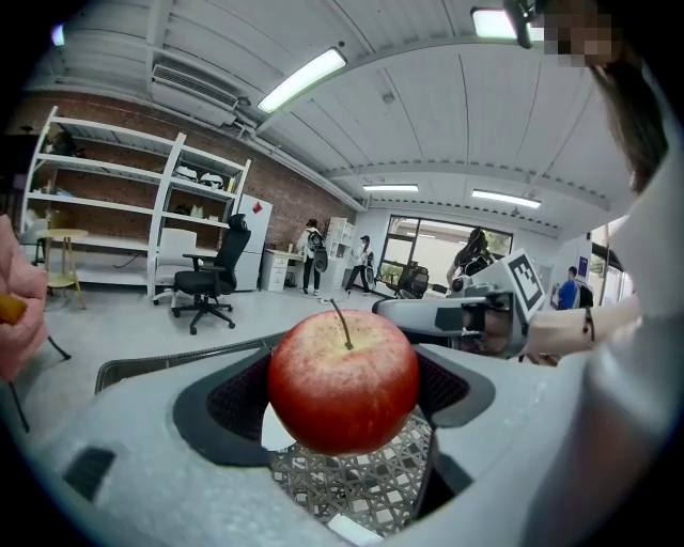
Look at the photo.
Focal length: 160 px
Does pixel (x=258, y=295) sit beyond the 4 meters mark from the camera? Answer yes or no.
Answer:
no
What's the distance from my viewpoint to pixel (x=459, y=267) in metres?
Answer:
1.46 meters
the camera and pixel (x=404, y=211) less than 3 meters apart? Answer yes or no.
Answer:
no
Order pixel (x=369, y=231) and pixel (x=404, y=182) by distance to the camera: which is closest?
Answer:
pixel (x=404, y=182)
